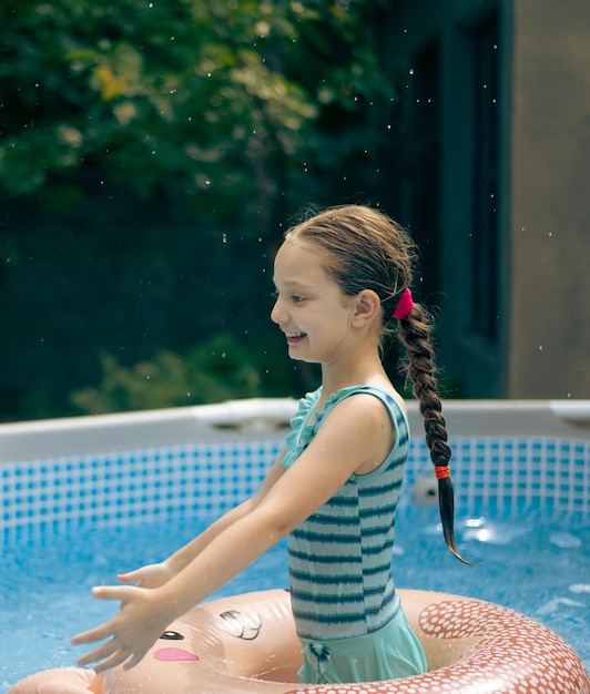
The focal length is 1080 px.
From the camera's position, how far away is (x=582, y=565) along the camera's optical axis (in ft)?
14.9

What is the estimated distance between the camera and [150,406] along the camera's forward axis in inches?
330

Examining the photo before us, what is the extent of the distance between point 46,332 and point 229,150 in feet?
6.69

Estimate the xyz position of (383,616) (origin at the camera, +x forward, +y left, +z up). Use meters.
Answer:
(2.19, -0.18, -0.55)

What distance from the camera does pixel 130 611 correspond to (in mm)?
1807

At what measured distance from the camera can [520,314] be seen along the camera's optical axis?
6.76 metres

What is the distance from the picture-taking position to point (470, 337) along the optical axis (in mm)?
7855

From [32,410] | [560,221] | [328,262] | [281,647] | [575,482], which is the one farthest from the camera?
[32,410]

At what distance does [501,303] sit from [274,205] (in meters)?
2.53

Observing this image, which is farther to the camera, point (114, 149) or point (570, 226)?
point (114, 149)

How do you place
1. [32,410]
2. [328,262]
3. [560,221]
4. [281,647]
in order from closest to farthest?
[328,262] < [281,647] < [560,221] < [32,410]

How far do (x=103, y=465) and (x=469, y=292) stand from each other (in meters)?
3.75

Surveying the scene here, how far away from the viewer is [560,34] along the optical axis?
6.62 m

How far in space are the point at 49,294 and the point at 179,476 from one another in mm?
3677

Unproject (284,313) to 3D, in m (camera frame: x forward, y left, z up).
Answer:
(2.17, 0.02, 0.07)

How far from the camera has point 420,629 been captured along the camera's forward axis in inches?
102

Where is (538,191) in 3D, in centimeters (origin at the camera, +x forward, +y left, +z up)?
(673, -151, 97)

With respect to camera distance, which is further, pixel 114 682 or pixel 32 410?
pixel 32 410

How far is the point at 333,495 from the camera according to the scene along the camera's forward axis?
203 cm

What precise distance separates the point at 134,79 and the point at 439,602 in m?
5.89

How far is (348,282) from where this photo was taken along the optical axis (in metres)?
2.15

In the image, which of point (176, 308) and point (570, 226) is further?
point (176, 308)

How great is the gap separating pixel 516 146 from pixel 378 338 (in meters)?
4.78
